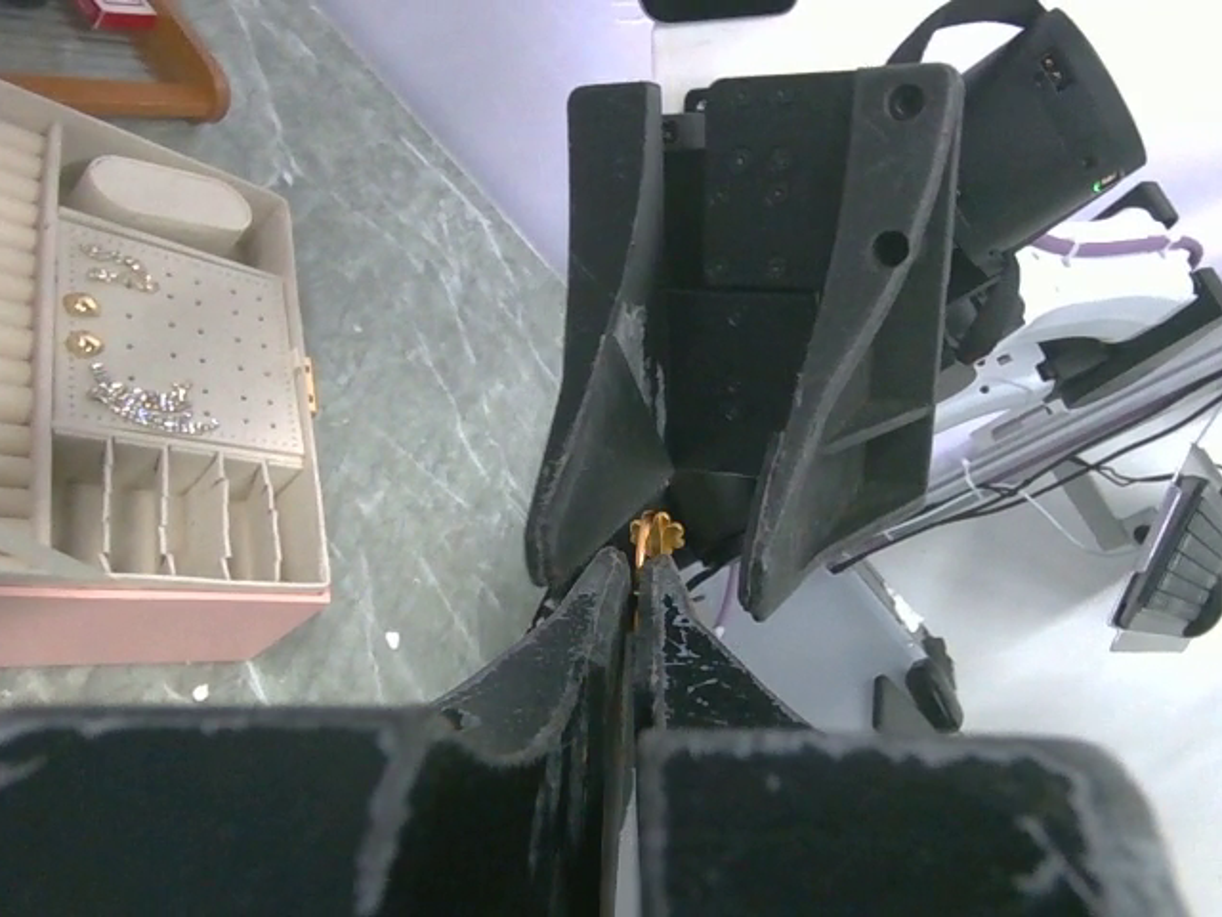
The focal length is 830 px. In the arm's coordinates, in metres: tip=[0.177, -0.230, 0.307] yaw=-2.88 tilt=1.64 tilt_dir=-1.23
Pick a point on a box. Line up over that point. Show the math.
Box: at (86, 539)
Going straight down, the gripper lands at: (136, 856)
Offset right in the picture ~ -0.061 m
Offset up in the picture ~ 0.093 m
Picture right, in the arm's axes = (cos(yaw), sin(yaw)) = (cos(-2.88), sin(-2.88)) = (-0.966, -0.259)
Picture up, in the arm's axes = (-sin(yaw), cos(yaw)) = (0.259, -0.966)
Move = offset right * picture right + offset up * picture up = -0.061 * (-0.966, -0.259) + 0.093 * (0.259, -0.966) = (0.083, -0.074) m
Target = tip + move = (0.177, -0.230) + (0.083, -0.074) = (0.260, -0.304) m
Distance to move = sqrt(0.083**2 + (-0.074)**2) = 0.111 m
Lined up to begin with (within 0.02 m)? 0.111 >= 0.02, so no
